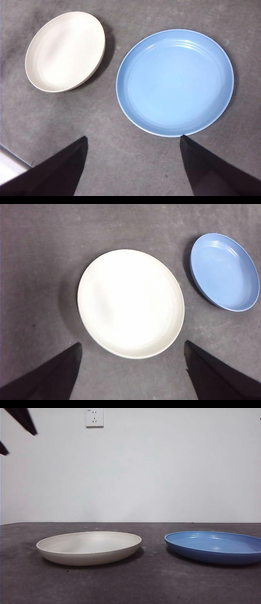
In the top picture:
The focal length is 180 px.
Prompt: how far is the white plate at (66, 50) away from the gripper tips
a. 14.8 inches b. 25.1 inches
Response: a

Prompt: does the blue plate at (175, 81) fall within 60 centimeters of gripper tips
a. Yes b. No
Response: a

